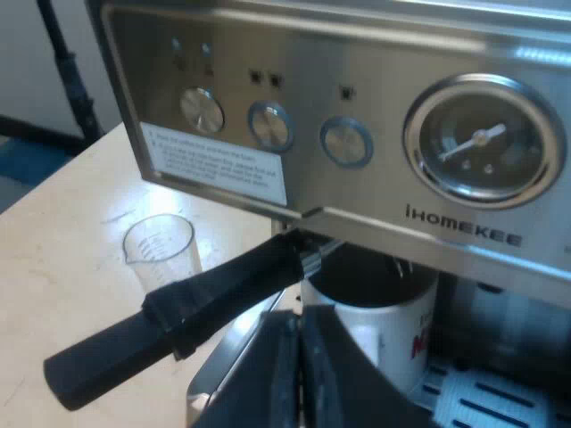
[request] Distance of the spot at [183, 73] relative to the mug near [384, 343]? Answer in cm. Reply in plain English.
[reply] They're about 18.1 cm apart.
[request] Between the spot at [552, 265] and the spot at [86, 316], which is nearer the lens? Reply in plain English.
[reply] The spot at [552, 265] is closer to the camera.
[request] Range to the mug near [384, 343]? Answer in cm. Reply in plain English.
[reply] The mug near [384, 343] sits about 30.2 cm away.
